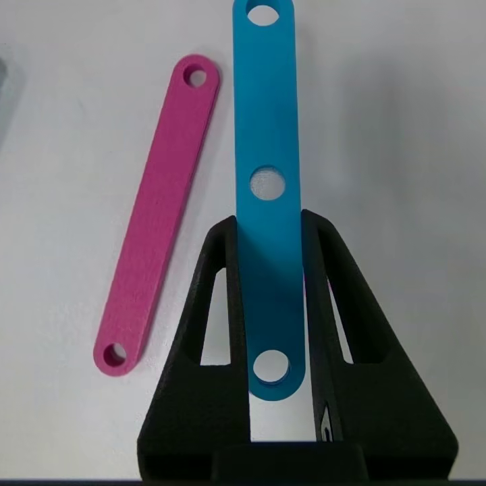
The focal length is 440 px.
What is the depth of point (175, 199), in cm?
16.9
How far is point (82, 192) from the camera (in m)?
0.178
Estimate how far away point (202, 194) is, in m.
0.174
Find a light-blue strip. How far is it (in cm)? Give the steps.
Position in the image: (268, 135)
Edge pixels: (236, 201), (300, 199)
Size in pixels = √((300 − 236)² + (201 − 199)²) = 64 px
True size ≈ 1.8 cm
Distance = focal length × true size ÷ size in pixels = 440 × 1.8 ÷ 64 = 12.4 cm
